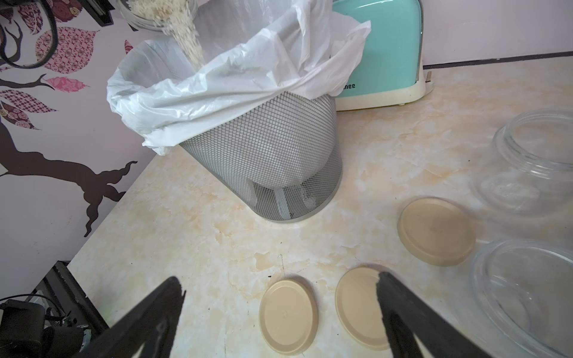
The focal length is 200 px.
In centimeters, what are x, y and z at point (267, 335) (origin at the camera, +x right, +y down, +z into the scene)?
(-1.7, 21.7, 28.6)

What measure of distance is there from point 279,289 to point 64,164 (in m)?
0.673

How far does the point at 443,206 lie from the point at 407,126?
6.84 inches

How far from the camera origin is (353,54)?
0.678ft

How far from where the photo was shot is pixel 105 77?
0.604m

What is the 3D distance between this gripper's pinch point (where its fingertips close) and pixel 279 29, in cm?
15.2

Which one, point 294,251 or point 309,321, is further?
point 294,251

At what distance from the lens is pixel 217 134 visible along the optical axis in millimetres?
200

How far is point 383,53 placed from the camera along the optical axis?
35.9 centimetres

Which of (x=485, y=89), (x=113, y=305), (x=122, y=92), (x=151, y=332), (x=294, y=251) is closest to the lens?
(x=151, y=332)

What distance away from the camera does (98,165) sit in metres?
0.619

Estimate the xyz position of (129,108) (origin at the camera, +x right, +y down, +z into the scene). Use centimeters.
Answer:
(-12.3, -4.9, 16.5)

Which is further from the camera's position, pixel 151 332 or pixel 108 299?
pixel 108 299

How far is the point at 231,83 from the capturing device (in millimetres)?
147

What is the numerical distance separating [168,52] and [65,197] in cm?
56.6

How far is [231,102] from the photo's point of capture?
0.158 m

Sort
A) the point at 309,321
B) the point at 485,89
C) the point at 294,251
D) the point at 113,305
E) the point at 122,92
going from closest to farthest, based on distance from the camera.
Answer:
1. the point at 122,92
2. the point at 309,321
3. the point at 294,251
4. the point at 485,89
5. the point at 113,305

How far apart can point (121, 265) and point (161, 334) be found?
0.527m

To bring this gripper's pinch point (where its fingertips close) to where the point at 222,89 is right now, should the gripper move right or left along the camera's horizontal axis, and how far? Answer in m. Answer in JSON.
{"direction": "left", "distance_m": 0.043}

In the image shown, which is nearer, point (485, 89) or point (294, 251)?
point (294, 251)

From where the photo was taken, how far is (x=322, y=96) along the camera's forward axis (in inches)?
8.33

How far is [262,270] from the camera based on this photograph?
34.5cm

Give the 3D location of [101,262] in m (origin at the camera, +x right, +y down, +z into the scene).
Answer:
(-0.444, 0.212, 0.501)

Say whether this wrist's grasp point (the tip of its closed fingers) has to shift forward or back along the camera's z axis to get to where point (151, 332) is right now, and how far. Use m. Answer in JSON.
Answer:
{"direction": "back", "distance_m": 0.019}

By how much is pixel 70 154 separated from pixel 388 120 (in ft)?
2.728

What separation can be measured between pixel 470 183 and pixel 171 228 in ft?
1.912

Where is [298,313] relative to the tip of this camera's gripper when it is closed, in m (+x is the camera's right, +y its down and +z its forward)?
(0.027, 0.139, 0.194)
